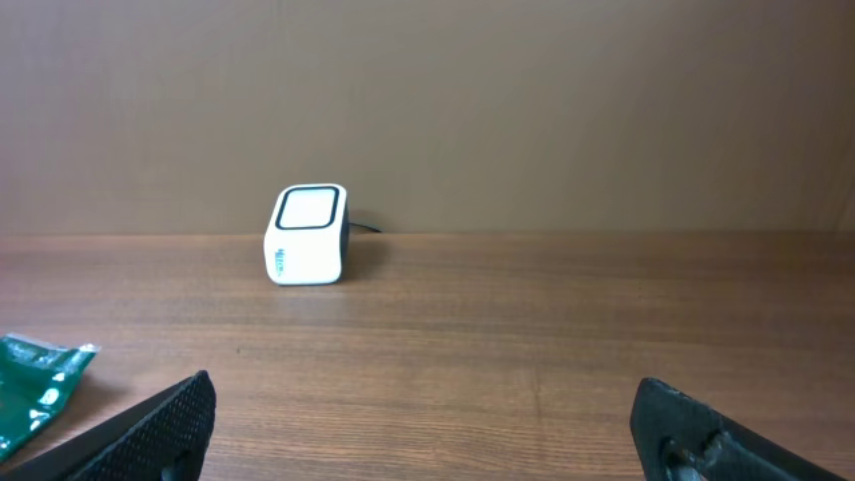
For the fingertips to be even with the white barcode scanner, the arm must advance forty centimetres.
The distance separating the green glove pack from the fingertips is forty-one centimetres.
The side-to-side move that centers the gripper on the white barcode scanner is fourteen centimetres left.
